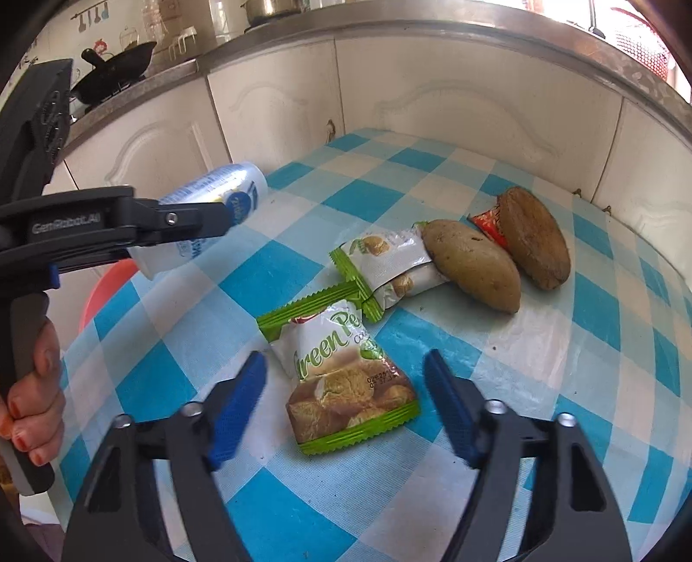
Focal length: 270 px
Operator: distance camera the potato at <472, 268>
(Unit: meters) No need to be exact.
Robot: 0.13
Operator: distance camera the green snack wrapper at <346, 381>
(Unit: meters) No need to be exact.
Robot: 0.11
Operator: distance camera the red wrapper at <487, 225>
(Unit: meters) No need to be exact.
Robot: 0.18
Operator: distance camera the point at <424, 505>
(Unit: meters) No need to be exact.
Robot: 0.08
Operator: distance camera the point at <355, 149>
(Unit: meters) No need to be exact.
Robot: 0.31
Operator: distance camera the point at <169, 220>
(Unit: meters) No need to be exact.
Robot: 0.10
